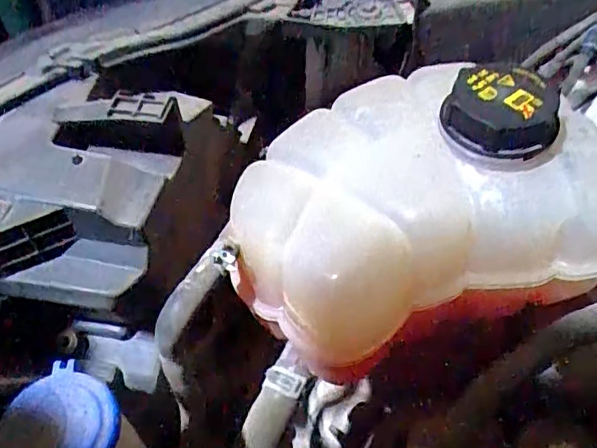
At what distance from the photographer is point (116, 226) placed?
298 mm

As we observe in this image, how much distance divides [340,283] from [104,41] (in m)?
0.21

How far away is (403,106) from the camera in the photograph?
0.35 metres

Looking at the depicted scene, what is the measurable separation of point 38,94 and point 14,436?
190mm

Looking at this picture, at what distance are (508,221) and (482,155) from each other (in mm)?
38

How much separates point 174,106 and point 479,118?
16.4 cm

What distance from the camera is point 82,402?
0.832 feet

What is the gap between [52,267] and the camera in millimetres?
302

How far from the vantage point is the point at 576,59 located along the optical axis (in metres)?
0.44

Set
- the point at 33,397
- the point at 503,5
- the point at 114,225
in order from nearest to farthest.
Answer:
the point at 33,397 → the point at 114,225 → the point at 503,5

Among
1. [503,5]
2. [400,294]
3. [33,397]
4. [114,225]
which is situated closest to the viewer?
[33,397]

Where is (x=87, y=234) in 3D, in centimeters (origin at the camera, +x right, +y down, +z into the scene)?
(-11.3, 0.6, 30.1)

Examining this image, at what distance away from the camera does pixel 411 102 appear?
355 millimetres

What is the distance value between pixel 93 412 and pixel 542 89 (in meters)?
0.28

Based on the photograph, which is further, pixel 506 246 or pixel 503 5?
pixel 503 5

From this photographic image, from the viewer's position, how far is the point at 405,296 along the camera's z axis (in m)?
0.33

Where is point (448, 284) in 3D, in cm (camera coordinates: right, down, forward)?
(8.6, 3.5, 32.8)

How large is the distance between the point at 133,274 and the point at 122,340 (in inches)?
2.94

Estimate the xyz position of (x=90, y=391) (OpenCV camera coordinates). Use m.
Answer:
(-0.095, 0.077, 0.259)

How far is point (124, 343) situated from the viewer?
36.2 cm

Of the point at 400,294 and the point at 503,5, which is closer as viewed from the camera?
the point at 400,294

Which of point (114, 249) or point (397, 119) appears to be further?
point (397, 119)

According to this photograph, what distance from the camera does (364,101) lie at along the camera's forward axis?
0.37 m
